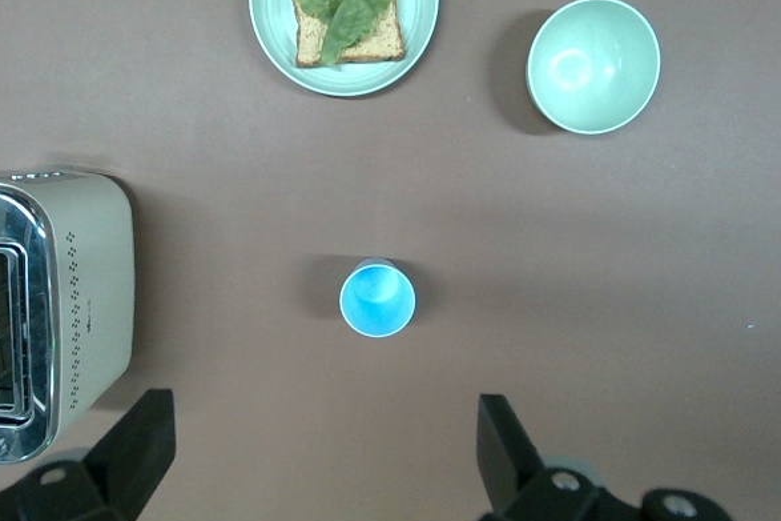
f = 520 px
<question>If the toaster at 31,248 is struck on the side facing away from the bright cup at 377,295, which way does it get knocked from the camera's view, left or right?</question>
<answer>right</answer>
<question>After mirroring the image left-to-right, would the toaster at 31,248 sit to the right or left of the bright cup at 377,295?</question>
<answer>right</answer>
